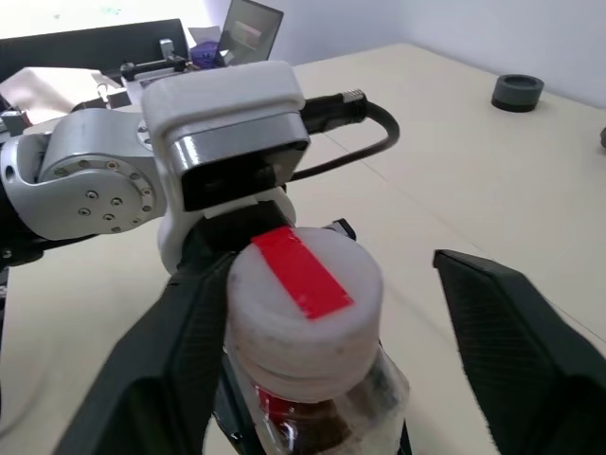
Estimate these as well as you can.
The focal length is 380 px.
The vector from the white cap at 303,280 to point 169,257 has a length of 3.5 inches.
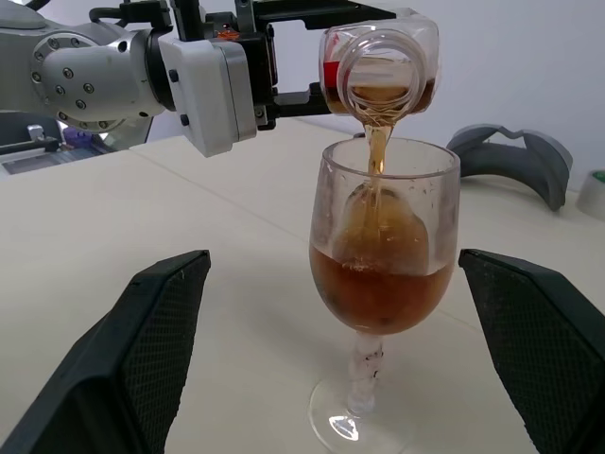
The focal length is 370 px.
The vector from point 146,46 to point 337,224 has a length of 5.8 inches.
